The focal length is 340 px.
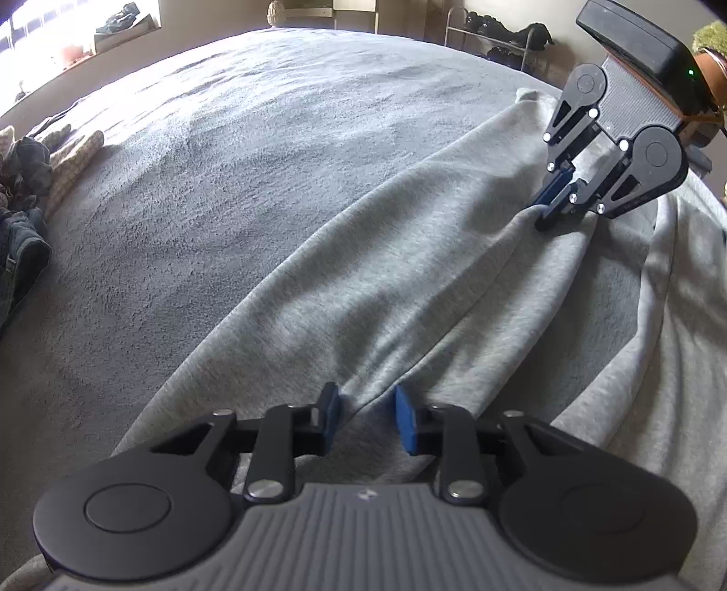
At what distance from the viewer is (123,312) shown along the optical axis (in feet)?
0.567

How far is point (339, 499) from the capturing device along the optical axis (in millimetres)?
58

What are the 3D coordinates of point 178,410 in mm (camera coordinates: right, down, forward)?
(-81, 40, 126)

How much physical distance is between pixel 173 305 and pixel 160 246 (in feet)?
0.199

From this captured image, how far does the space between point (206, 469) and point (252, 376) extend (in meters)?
0.076

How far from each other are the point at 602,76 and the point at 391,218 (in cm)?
17.3

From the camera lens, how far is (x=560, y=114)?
176 mm

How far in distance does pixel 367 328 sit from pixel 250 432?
76 mm

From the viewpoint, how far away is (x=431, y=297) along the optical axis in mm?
161

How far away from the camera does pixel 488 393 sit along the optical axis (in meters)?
0.133

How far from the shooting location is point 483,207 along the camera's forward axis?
200mm

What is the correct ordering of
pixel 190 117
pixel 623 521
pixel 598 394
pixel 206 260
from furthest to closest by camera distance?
pixel 190 117 → pixel 206 260 → pixel 598 394 → pixel 623 521

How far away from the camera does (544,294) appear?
16.7 cm

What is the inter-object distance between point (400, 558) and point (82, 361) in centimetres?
21.1

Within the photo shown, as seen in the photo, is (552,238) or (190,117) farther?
(190,117)

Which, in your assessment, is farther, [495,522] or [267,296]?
[267,296]

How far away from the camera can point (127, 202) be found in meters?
0.237

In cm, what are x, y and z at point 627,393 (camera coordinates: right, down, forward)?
(13.4, 4.0, 13.4)

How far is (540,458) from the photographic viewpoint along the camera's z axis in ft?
0.215

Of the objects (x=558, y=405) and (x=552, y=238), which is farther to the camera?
(x=552, y=238)

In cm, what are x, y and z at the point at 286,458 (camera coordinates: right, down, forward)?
(-1.9, 3.3, 7.3)

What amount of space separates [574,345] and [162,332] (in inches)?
8.96

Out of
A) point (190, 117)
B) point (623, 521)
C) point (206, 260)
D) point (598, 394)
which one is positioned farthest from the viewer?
point (190, 117)
